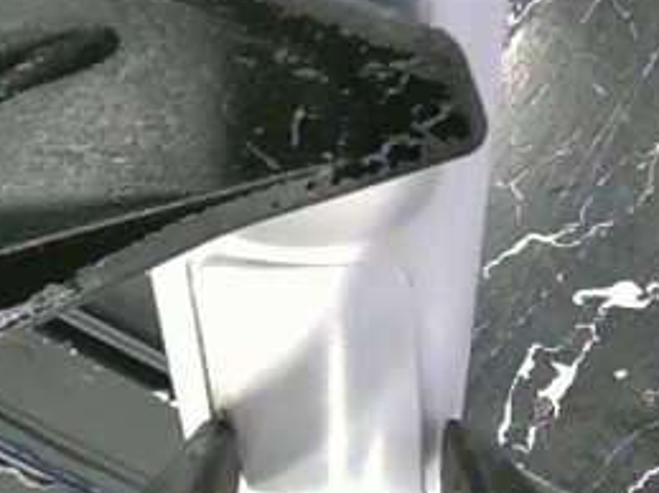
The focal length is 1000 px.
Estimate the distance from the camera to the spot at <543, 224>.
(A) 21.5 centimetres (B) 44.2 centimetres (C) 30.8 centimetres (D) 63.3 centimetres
C

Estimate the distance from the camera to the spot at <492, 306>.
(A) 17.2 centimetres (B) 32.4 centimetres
B

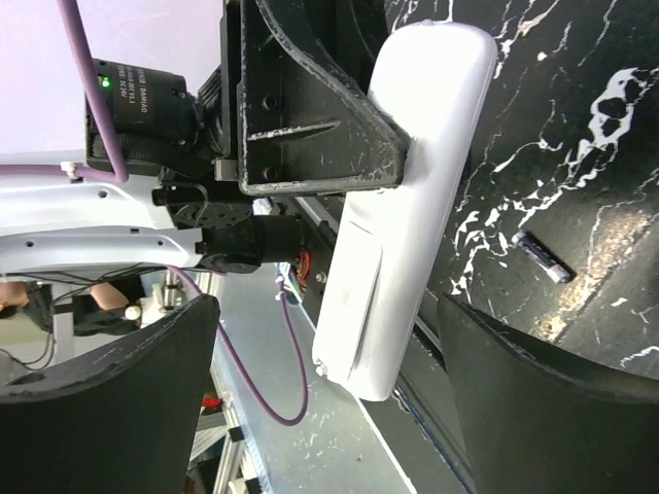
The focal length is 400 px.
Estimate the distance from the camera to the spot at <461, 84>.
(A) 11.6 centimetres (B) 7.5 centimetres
A

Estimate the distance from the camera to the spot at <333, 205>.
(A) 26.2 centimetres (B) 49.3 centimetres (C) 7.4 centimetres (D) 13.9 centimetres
B

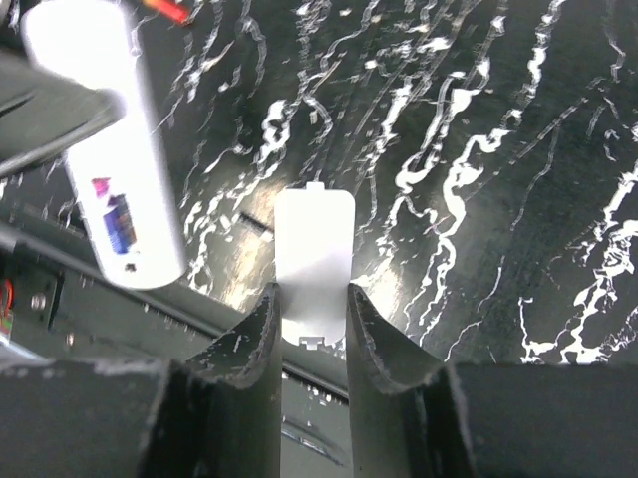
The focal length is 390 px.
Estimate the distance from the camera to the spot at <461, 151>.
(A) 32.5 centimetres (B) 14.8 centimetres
A

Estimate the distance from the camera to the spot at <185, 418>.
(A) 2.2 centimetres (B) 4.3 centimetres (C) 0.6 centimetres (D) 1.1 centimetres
B

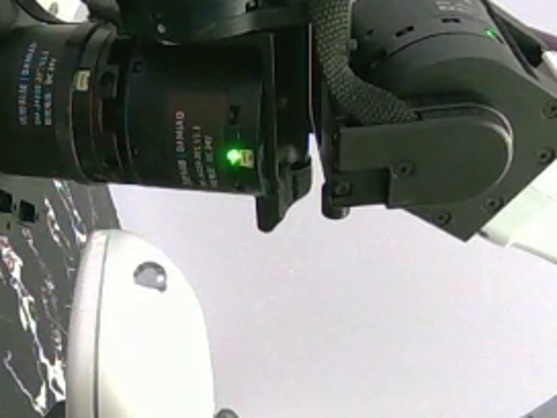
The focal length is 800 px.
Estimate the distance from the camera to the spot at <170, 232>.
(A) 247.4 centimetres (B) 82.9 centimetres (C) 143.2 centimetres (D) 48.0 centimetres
B

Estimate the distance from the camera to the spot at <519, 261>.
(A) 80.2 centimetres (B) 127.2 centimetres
A

